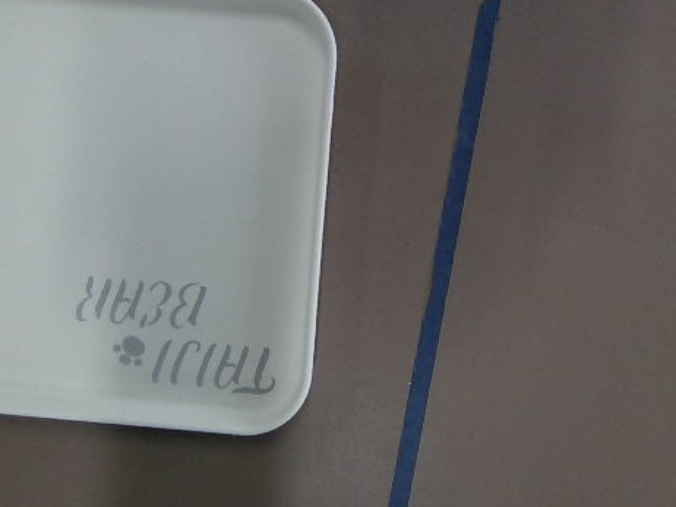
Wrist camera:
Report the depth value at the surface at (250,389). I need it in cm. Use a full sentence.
In this image, the depth of the surface at (250,389) is roughly 35.6 centimeters.
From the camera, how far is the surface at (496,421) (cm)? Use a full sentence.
From the lens, the surface at (496,421) is about 35.1 centimeters away.
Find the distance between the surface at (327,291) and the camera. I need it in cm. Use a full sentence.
From the viewpoint of this photo, the surface at (327,291) is 35.0 centimeters away.
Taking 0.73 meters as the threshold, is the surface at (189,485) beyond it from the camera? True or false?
False.
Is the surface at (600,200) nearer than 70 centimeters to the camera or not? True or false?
True.
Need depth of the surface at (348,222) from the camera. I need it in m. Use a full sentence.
Seen from the camera, the surface at (348,222) lies at a depth of 0.346 meters.
